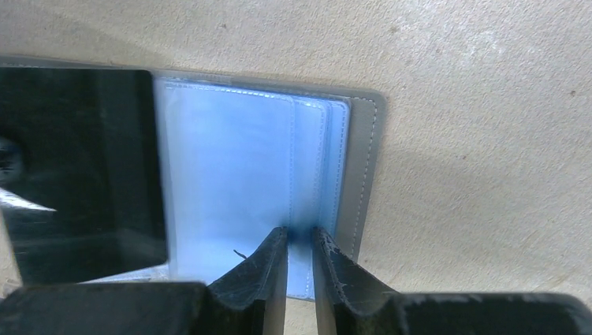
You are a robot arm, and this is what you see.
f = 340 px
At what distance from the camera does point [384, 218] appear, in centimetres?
14.8 cm

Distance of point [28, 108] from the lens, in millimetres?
115 mm

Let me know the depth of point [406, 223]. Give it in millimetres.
148 mm

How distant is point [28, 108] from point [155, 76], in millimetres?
43 mm

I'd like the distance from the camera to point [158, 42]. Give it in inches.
5.3 in

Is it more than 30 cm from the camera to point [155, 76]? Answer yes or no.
no

